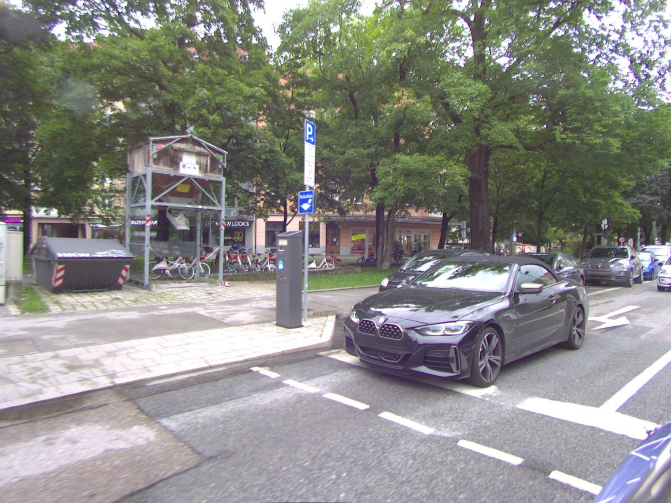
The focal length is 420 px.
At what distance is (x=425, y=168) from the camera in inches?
657

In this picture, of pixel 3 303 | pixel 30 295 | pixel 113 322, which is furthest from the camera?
pixel 30 295

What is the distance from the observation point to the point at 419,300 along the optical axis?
497 cm

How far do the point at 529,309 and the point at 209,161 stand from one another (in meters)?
10.2

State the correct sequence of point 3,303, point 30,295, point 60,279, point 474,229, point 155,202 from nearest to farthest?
point 3,303 → point 30,295 → point 60,279 → point 155,202 → point 474,229

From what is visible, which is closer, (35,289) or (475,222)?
(35,289)

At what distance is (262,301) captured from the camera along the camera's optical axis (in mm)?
10196

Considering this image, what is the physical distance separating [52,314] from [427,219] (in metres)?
39.8

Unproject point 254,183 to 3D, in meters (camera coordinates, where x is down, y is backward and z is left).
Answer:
(-2.56, -16.14, 3.18)

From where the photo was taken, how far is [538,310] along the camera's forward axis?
5.51m

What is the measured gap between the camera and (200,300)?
9.94m

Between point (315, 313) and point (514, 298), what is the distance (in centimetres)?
447

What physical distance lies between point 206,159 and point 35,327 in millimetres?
7320

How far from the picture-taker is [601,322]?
903 cm

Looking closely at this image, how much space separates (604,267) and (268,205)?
51.6ft

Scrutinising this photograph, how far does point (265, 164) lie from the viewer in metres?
15.8

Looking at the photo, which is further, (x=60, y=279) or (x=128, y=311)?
(x=60, y=279)

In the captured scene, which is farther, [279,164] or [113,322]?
[279,164]

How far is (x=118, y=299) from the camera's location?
9188mm

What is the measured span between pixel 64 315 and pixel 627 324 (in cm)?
1096

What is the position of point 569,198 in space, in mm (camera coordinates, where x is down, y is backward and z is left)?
(-3500, -29740, -16062)

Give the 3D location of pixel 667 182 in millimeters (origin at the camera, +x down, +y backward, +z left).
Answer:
(-6859, -44740, -33821)

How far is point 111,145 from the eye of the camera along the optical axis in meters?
14.1
